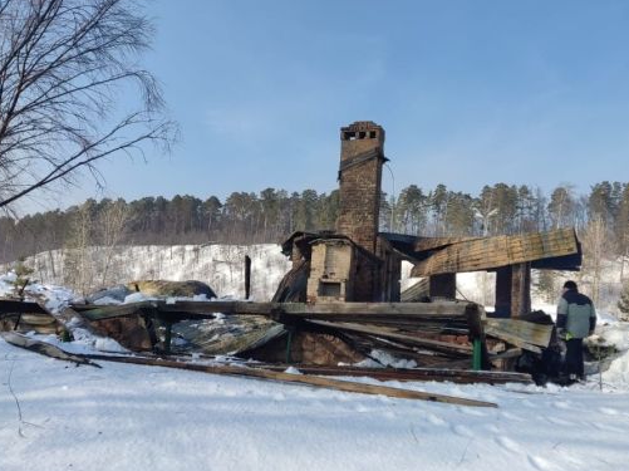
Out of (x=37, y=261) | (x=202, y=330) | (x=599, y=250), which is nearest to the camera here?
(x=202, y=330)

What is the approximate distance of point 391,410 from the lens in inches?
145

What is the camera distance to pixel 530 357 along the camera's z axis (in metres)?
7.78

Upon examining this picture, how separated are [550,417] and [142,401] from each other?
120 inches

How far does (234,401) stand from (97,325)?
634 centimetres

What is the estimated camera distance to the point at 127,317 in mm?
9090

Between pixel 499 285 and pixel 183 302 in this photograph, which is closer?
pixel 183 302

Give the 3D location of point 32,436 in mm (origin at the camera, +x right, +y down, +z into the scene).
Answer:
(-1413, 1012, 2647)

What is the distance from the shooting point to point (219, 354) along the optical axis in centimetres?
861

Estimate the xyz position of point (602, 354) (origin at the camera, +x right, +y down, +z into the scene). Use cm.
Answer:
(601, 250, 1001)

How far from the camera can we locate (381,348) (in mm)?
8081

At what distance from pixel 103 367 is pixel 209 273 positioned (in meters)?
66.3

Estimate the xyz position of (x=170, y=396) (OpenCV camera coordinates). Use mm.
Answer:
(-1012, 1138, 3637)

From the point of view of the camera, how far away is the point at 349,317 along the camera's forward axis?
7.33m

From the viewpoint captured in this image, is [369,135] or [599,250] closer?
[369,135]

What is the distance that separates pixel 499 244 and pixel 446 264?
186 centimetres

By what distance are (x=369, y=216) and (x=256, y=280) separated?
52.9 meters

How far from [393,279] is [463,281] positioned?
48.7 m

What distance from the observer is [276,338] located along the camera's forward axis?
8.34 meters

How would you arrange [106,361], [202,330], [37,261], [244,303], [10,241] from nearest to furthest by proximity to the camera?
[106,361] → [244,303] → [202,330] → [10,241] → [37,261]

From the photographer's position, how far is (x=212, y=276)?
68.5 m

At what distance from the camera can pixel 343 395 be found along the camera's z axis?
421cm

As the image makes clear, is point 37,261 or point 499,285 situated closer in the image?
point 499,285
